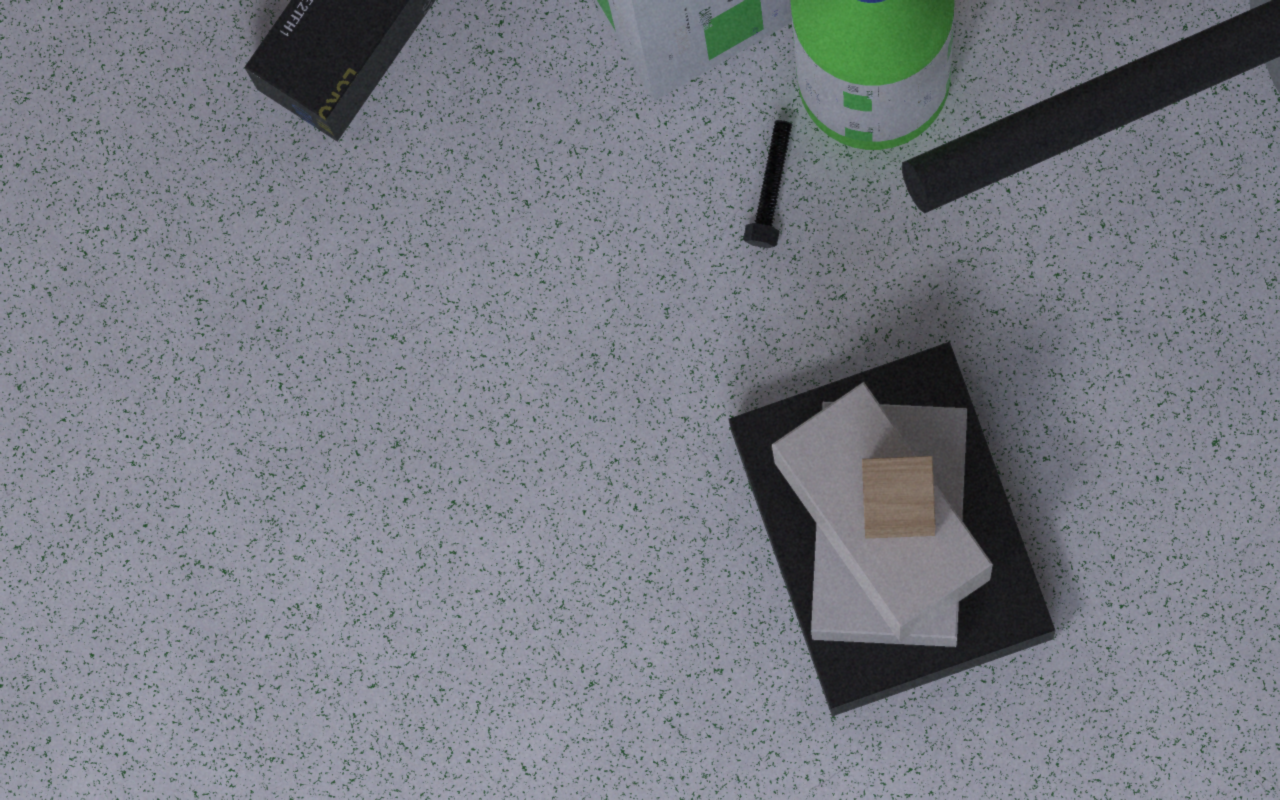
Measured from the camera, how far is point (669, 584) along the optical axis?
173.1cm

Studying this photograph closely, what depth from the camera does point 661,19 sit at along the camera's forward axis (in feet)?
5.452

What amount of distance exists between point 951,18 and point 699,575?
0.257 m

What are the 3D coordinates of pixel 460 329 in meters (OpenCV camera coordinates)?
(-0.075, -0.029, 1.755)

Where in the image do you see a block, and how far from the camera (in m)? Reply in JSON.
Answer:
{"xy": [898, 497], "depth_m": 1.599}

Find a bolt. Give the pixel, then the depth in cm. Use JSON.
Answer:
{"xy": [770, 190], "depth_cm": 174.9}

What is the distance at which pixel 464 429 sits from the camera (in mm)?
1748

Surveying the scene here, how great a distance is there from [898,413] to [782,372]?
0.081 metres

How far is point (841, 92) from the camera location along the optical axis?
1.676 meters

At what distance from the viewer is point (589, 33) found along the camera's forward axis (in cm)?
177.5

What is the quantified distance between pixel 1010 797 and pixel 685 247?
0.870ft

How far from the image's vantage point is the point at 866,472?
1602 mm

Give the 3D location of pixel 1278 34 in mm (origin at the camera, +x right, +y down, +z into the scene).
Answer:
(249, -142, 1639)

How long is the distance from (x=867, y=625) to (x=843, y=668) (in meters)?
0.033

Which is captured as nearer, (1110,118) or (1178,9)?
(1110,118)

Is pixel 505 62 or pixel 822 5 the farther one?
pixel 505 62

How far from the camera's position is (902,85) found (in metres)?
1.663

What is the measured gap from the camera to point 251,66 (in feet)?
5.713
